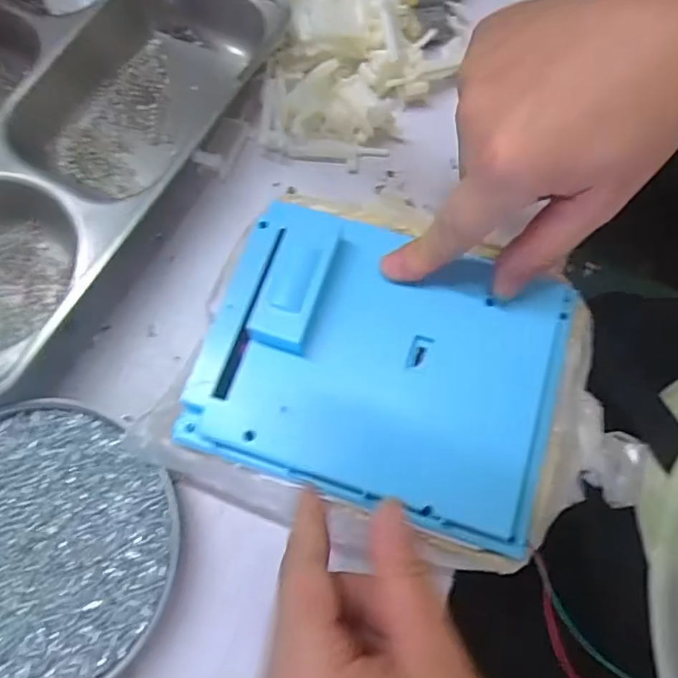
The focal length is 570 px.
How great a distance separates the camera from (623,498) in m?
0.262

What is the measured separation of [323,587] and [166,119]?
0.947 ft

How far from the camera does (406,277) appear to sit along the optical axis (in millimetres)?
260

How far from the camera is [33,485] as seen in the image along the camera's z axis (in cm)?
27.7

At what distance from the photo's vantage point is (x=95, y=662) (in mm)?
251

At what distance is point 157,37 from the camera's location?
1.227 feet

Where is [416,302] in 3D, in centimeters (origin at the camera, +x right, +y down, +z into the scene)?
(3.6, -1.7, 26.3)

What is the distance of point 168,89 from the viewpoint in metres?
0.356

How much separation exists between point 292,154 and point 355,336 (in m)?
0.148

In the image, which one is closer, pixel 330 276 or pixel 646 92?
pixel 646 92

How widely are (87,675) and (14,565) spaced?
62 mm

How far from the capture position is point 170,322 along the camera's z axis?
31.9 cm

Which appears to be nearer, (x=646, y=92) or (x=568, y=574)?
(x=646, y=92)

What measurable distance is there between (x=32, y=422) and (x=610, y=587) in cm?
32.8

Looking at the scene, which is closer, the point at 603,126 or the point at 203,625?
the point at 603,126

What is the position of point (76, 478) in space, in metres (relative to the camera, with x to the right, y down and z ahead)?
(-0.130, 0.069, 0.279)

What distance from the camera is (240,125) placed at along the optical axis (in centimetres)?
35.3

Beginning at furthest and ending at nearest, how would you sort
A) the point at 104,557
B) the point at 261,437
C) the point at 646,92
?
1. the point at 104,557
2. the point at 261,437
3. the point at 646,92

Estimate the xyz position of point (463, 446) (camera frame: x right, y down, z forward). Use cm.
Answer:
(5.3, 4.6, 24.3)

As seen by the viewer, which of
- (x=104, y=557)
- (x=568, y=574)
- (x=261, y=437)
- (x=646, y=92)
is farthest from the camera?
(x=568, y=574)

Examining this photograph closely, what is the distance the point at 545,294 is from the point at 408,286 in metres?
0.069

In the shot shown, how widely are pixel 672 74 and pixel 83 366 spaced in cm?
29.1

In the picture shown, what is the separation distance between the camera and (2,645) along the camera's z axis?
10.05 inches
